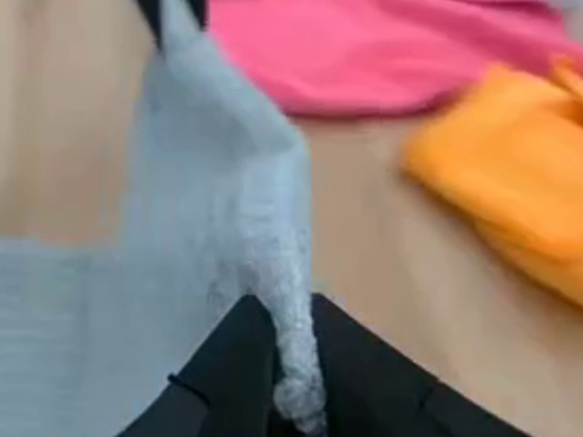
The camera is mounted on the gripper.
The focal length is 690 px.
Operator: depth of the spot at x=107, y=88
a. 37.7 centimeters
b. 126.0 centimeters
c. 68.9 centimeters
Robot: a
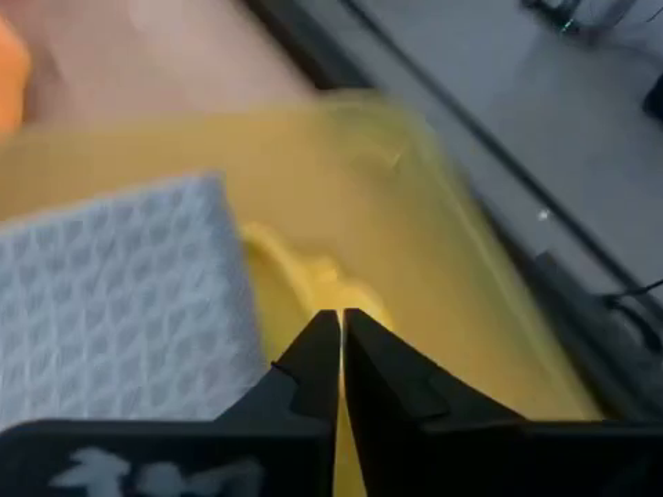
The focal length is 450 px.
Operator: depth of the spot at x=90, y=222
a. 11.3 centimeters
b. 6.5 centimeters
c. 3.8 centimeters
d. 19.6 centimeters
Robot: a
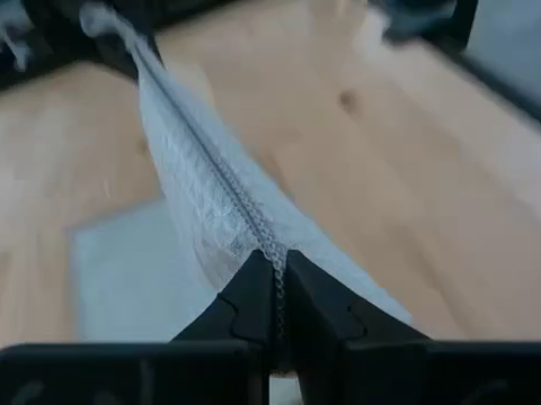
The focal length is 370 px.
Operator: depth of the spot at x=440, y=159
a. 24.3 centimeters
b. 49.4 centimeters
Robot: a
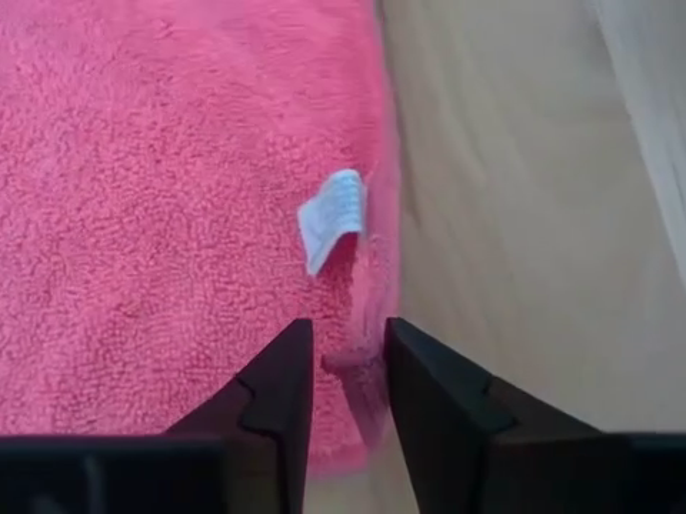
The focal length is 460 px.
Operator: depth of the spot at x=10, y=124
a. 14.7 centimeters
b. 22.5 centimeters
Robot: a
